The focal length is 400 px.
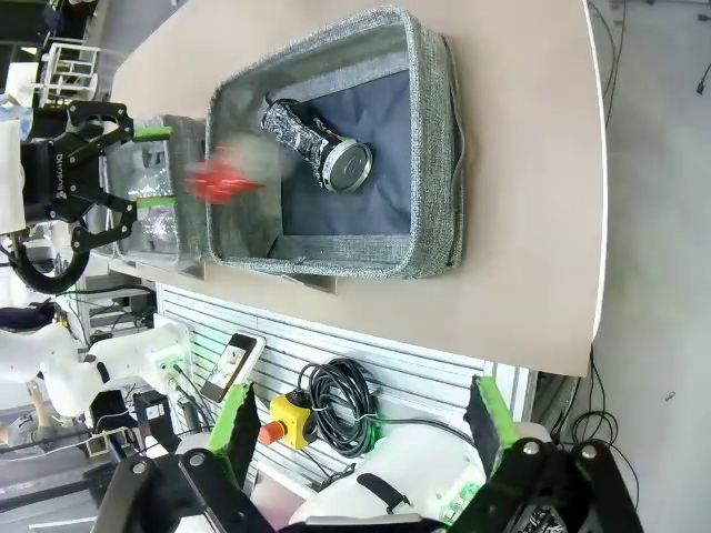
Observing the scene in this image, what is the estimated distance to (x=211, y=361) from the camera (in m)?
0.933

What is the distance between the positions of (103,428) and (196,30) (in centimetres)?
272.2

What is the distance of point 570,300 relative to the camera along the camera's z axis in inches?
11.38

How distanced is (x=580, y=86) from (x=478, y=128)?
9.8 centimetres

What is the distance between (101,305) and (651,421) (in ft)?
9.057

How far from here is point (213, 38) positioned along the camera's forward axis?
0.578 meters

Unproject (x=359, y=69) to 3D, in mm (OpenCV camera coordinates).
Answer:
(3, -214, 383)

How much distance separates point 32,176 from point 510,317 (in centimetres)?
42.7

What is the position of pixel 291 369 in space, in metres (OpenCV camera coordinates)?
(-0.122, 0.181, 0.733)

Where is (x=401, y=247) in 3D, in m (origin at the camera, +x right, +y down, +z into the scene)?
(0.043, -0.025, 0.378)

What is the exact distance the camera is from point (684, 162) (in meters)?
0.796

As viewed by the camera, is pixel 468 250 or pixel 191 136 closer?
pixel 468 250

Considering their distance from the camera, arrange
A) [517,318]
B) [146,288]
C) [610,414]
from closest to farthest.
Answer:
[517,318] < [610,414] < [146,288]

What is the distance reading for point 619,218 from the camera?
3.092ft

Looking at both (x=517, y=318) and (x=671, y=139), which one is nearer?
(x=517, y=318)

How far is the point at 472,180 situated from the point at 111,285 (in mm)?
2467

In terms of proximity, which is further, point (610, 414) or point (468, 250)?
point (610, 414)

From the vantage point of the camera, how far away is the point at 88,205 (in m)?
0.296

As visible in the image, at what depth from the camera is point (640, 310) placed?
919 mm

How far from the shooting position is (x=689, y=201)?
0.802 metres

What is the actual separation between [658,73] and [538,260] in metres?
1.028

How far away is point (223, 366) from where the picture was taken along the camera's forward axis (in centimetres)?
76.5

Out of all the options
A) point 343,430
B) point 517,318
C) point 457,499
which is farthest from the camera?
point 343,430
